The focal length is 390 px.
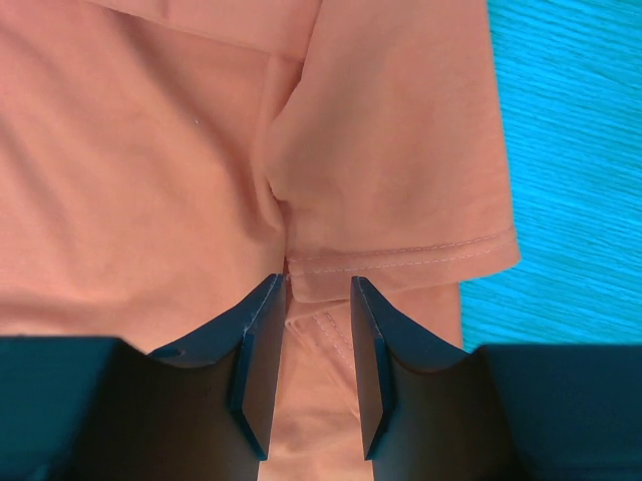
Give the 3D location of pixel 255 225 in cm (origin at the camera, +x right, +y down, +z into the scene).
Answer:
(-3.2, -0.7, 18.6)

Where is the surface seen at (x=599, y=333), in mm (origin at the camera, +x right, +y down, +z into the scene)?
(138, 46, 193)

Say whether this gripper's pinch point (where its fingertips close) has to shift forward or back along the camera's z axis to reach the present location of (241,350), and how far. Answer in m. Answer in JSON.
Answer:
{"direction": "back", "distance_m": 0.070}

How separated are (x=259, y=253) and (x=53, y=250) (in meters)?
0.10

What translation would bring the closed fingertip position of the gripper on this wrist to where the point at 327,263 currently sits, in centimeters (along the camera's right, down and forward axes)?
(0.5, -0.7, 4.0)

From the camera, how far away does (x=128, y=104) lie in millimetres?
172

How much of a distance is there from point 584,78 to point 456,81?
0.05 meters

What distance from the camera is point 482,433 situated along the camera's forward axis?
0.04m

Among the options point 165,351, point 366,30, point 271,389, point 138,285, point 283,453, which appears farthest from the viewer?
point 283,453

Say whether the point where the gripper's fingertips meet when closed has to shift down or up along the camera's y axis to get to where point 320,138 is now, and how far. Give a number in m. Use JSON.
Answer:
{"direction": "up", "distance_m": 0.061}

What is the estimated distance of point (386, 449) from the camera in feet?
0.25

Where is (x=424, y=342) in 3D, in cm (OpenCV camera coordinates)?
(2.2, 2.2, 8.4)

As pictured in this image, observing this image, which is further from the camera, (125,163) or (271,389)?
(125,163)

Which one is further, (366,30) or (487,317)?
(487,317)

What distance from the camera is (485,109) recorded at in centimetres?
15.9

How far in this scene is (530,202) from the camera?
6.94 inches

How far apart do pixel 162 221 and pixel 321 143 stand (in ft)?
0.28

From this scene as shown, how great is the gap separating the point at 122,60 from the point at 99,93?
0.02m

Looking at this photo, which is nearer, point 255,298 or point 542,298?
point 255,298

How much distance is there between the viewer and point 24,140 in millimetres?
179

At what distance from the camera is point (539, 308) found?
0.19 m

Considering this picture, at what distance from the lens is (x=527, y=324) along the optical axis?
0.19 metres

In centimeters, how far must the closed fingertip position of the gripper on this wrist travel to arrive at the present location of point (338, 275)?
4.1

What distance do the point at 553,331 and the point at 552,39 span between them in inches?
5.27

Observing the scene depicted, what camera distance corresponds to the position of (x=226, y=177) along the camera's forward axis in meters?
0.18

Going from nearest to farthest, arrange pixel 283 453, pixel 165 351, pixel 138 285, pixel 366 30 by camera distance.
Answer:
pixel 165 351
pixel 366 30
pixel 138 285
pixel 283 453
